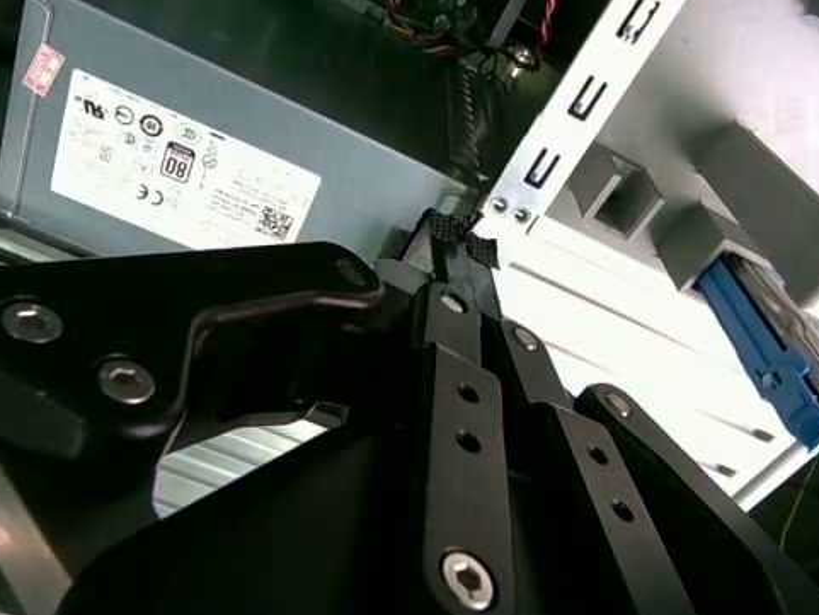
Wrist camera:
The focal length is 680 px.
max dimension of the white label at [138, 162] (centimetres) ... 7.7
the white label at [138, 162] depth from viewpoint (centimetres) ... 20.6
